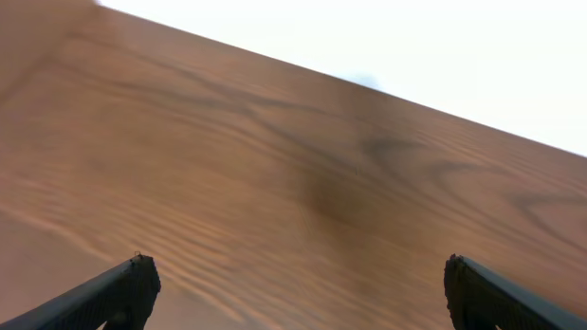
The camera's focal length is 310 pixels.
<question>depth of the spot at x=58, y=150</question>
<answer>42 centimeters</answer>
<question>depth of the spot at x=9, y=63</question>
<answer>46 centimeters</answer>
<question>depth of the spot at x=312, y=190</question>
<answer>39 centimeters</answer>
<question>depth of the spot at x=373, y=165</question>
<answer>41 centimeters</answer>
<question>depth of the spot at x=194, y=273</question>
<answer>35 centimeters</answer>
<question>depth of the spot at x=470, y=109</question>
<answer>42 centimeters</answer>
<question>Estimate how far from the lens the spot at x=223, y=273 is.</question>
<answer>35 centimeters</answer>
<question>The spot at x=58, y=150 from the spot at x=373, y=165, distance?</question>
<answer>43 centimeters</answer>
